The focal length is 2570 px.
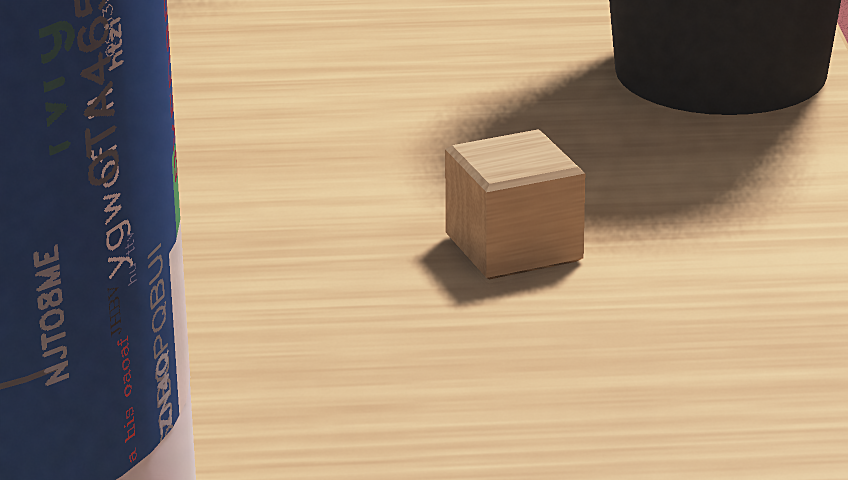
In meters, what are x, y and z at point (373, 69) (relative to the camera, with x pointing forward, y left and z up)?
(0.619, 0.012, 0.041)

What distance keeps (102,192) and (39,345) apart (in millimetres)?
24

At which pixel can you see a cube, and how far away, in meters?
[514, 203], 0.518 meters

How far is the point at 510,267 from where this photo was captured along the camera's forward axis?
0.52 metres

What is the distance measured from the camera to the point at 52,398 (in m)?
0.37

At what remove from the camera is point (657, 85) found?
23.50 inches

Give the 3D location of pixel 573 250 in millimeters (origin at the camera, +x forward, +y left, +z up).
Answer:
(528, -31, -2)

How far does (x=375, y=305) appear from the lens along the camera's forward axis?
516 mm

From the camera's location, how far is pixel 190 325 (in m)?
0.51

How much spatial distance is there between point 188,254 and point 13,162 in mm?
185

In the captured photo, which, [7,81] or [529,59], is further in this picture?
[529,59]

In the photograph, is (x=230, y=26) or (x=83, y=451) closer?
(x=83, y=451)

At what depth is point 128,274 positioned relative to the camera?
37.6 cm

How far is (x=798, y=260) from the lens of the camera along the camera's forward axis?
53.1cm

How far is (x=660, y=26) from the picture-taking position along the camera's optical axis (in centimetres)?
58.8

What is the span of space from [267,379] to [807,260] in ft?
0.39

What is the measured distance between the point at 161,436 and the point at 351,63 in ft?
0.79

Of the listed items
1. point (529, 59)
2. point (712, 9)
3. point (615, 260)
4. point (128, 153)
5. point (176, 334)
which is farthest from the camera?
point (529, 59)
